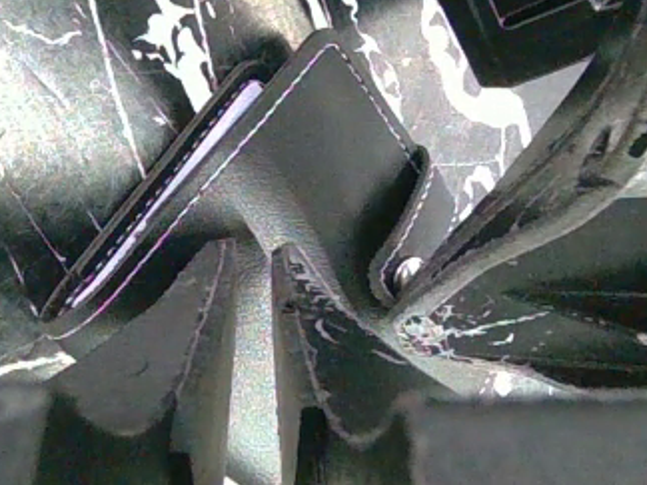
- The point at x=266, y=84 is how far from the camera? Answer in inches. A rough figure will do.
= 6
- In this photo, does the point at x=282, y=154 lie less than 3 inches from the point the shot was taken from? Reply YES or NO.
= NO.
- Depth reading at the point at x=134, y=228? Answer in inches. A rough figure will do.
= 6
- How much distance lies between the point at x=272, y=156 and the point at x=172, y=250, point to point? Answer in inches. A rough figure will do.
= 1
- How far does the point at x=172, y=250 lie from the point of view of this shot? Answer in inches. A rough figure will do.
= 6
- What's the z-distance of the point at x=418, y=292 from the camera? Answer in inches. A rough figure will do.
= 6
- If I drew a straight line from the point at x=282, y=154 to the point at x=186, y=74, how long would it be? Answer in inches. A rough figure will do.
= 1
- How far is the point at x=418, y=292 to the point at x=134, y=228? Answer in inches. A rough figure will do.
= 2
